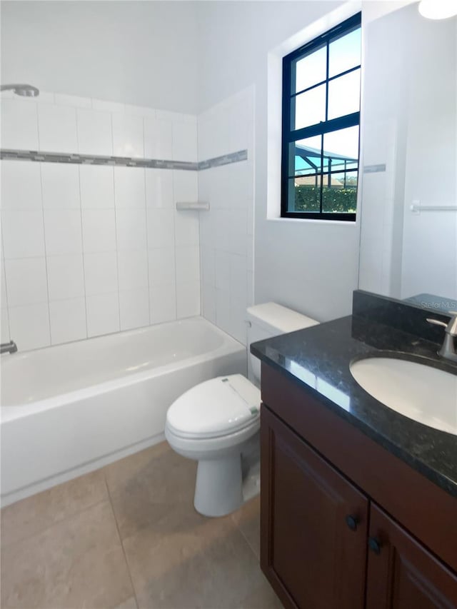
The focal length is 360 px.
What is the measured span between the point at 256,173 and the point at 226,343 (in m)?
1.08

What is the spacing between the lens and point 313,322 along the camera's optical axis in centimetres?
171

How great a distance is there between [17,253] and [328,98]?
1.93 meters

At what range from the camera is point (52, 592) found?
4.29ft

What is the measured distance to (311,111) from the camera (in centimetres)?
183

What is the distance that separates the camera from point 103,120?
2312mm

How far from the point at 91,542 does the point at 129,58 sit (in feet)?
8.84

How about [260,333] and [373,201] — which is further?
[260,333]

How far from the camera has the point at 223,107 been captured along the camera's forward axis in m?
2.28

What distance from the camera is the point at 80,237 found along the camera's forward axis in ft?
7.77

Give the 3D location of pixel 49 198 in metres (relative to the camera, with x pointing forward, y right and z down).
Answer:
(2.23, -1.10, -0.65)

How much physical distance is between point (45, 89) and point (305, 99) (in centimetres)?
150

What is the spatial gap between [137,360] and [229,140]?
1633mm

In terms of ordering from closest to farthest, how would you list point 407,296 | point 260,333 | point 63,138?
point 407,296, point 260,333, point 63,138

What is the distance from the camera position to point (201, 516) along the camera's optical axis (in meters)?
1.63

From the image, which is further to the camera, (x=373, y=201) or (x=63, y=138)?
(x=63, y=138)

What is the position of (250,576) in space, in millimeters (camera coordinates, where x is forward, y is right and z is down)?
(1355, 84, 1014)

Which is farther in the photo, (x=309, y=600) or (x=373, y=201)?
(x=373, y=201)

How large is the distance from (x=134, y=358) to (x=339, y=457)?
206 cm

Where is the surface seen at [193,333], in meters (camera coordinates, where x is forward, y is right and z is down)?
(2.81, -0.27, 0.23)

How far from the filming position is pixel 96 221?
2.41 metres

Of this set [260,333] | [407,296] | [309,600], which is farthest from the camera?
[260,333]

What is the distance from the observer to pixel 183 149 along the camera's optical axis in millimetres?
2637
